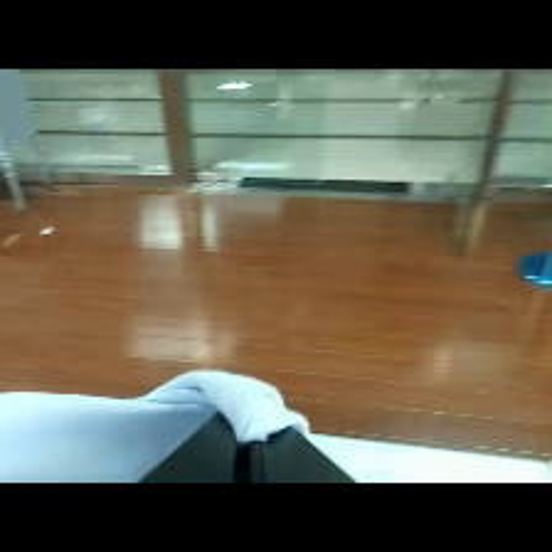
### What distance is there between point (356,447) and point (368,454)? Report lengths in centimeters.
2.1 cm.

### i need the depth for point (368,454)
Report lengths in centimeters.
84.3 cm.

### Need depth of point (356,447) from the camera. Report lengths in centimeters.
85.3 cm.

